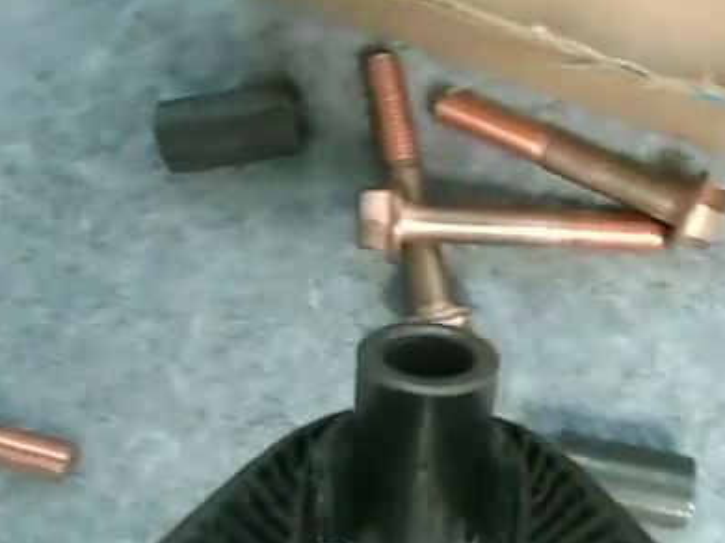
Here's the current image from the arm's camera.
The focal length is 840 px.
Measured from the camera, the silver-grey sleeve at <631, 473> is 19.2 cm away.
In camera coordinates, the point at <80, 199> has a depth of 22.7 cm.
By my estimate, the point at <328, 460> is 11.3 cm from the camera.
Between the point at <385, 198> and the point at <166, 352>, the one that lies farther from the camera is the point at <166, 352>.
The distance between the lens and the point at <525, 532> is 9.9 cm.
The depth of the point at <257, 32> is 22.2 cm.
The picture puts the point at <287, 542> at a depth of 9.8 cm.
Going straight from the silver-grey sleeve at <631, 473> to the point at <166, 352> covers 12.1 cm.
